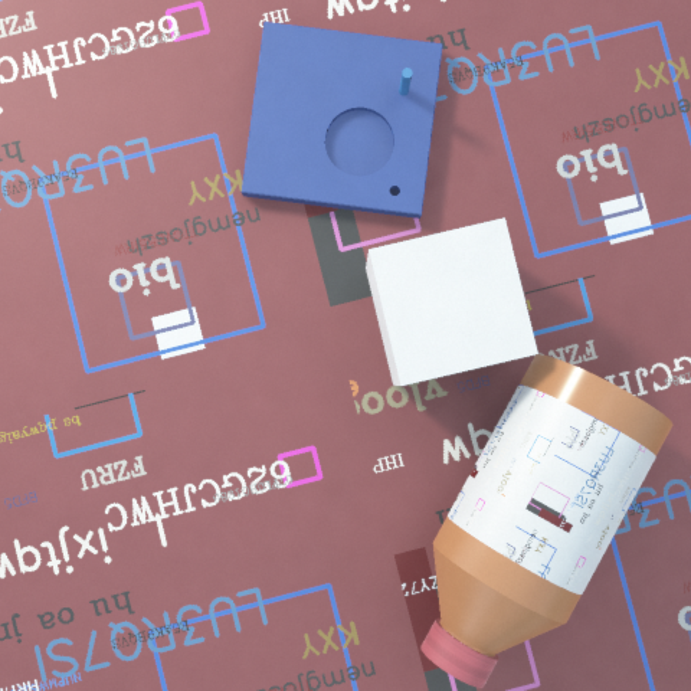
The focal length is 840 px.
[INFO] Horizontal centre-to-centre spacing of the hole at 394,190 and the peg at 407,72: 0.05 m
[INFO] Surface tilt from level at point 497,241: 0°
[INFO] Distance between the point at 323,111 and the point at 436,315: 0.12 m
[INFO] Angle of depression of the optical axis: 88°
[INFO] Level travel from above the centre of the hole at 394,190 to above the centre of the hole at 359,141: 0.03 m
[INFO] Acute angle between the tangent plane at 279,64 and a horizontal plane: 0°
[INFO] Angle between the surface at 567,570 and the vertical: 62°
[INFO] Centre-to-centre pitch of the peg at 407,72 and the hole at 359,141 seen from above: 0.03 m
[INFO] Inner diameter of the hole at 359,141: 0.03 m
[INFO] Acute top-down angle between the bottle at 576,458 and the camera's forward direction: 31°
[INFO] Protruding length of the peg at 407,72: 0.02 m
